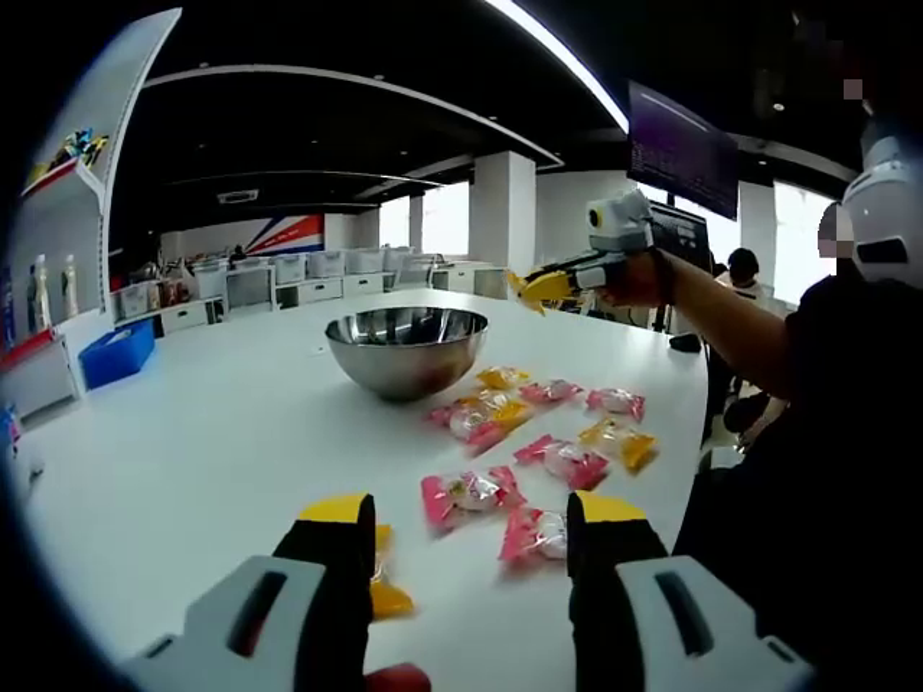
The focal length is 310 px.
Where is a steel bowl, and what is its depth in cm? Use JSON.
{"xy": [405, 353], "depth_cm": 27.9}
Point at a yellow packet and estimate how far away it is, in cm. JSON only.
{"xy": [616, 440], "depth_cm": 25.3}
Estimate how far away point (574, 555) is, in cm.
7.6
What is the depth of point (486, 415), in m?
0.302
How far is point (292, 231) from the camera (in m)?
5.818
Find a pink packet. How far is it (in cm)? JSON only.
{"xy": [571, 462], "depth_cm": 22.6}
